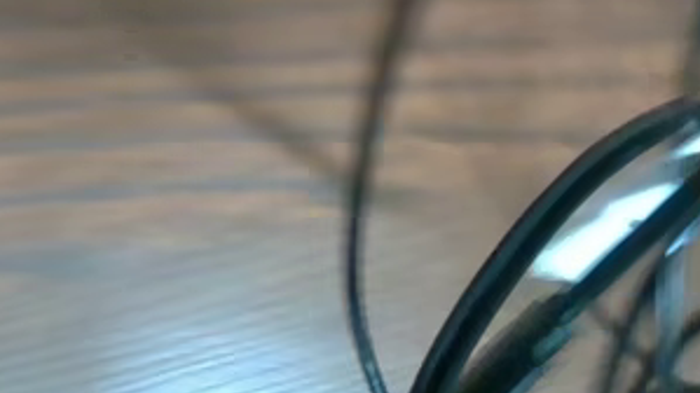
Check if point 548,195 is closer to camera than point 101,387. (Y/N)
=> N
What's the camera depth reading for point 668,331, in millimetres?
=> 274 millimeters.
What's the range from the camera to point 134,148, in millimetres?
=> The camera is 220 millimeters from point 134,148.
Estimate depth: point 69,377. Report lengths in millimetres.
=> Somewhere near 217 millimeters.
